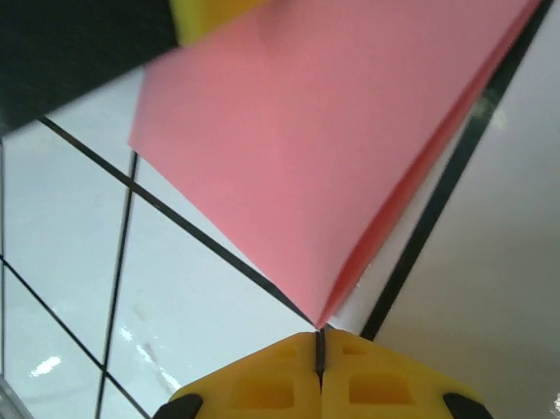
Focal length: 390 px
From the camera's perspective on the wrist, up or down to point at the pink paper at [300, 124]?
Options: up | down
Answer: up
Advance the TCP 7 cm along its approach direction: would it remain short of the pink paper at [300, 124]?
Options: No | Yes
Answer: No
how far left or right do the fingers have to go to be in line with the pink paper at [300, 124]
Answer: Left 0.5 cm
